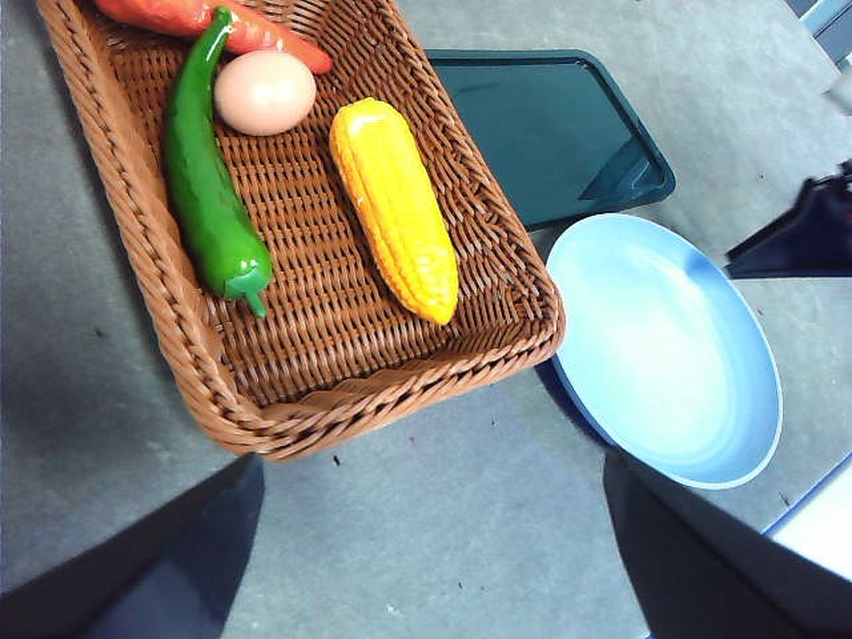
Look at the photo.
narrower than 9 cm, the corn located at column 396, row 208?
yes
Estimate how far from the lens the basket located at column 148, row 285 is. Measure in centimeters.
The basket located at column 148, row 285 has a depth from the camera of 23.4 cm.
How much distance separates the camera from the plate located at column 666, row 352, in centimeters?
Looking through the camera, the plate located at column 666, row 352 is about 43.8 cm away.
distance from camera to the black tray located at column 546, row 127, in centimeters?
Measured from the camera, the black tray located at column 546, row 127 is 50.0 cm away.
